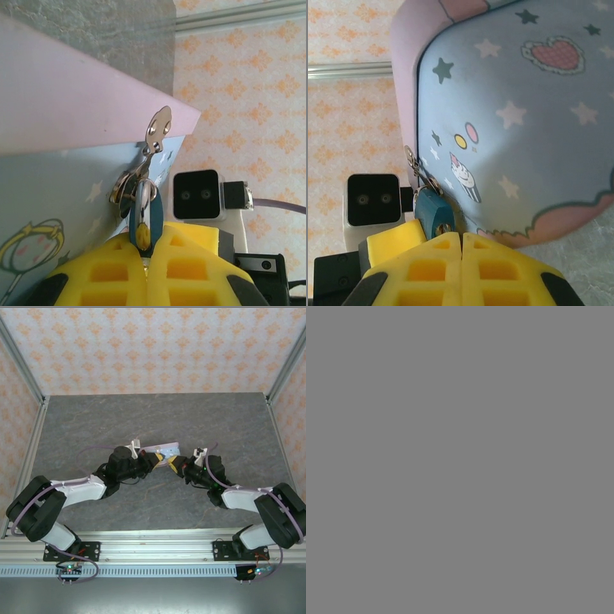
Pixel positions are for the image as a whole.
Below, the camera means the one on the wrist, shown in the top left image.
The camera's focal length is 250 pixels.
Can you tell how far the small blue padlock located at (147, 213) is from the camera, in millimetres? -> About 83 millimetres
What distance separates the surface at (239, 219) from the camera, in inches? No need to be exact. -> About 8 inches
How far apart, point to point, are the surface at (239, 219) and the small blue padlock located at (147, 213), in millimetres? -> About 149 millimetres
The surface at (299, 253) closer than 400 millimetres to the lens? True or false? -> False
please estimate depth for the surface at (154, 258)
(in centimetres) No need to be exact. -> About 7 centimetres
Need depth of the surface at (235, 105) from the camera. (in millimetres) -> About 674 millimetres
